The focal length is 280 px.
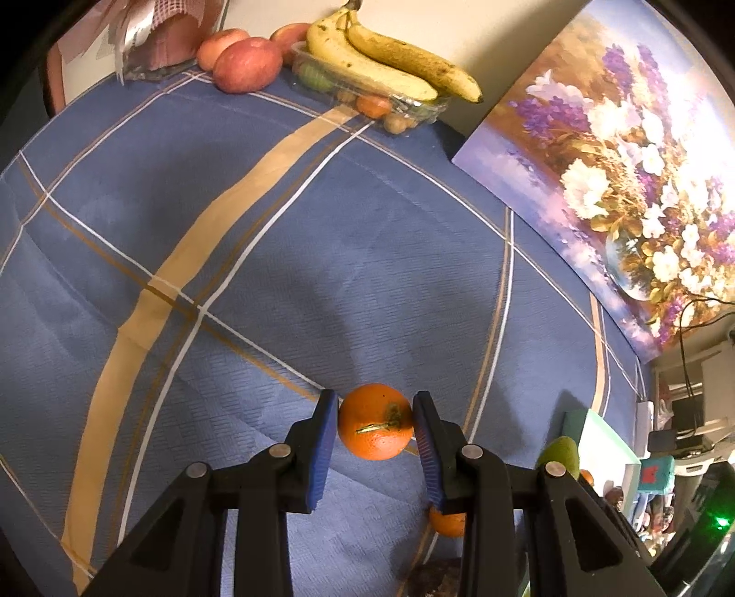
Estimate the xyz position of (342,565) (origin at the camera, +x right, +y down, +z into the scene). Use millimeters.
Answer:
(-18, 150, 126)

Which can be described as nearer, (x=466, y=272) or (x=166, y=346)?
(x=166, y=346)

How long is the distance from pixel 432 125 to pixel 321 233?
0.256 metres

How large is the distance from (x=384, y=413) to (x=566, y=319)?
11.05 inches

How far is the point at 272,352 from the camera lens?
0.496ft

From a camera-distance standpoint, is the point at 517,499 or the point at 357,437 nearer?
the point at 517,499

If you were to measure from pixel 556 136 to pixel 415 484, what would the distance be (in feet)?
1.172

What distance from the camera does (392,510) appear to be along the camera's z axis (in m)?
0.150

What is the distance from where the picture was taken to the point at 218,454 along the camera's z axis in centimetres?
12.4

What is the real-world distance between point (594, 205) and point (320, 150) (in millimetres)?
322

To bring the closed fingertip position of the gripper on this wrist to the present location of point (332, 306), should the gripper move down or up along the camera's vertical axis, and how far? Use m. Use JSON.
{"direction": "up", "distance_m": 0.045}

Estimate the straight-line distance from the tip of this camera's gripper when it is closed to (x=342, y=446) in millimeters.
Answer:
45

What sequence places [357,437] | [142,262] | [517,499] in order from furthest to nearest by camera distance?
[142,262] → [357,437] → [517,499]

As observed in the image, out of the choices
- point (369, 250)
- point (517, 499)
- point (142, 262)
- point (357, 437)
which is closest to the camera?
point (517, 499)

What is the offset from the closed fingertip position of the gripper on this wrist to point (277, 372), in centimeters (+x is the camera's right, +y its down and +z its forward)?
(-5.2, -0.7, 1.9)

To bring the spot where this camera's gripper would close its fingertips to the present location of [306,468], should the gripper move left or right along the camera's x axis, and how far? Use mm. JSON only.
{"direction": "left", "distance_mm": 18}

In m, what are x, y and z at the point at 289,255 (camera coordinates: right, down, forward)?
(-0.052, -0.043, 0.171)

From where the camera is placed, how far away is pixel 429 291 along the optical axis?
20.4cm

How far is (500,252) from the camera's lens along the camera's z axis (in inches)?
10.00

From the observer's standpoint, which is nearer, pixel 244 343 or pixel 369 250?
pixel 244 343

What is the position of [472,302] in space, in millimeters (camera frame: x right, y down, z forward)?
(81, -17, 218)

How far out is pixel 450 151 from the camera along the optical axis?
0.947ft

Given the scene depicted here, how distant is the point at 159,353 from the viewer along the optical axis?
125 millimetres

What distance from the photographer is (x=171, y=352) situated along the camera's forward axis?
128mm

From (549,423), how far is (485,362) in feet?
0.350

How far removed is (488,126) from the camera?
23.1 cm

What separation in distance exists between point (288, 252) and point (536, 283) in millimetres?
251
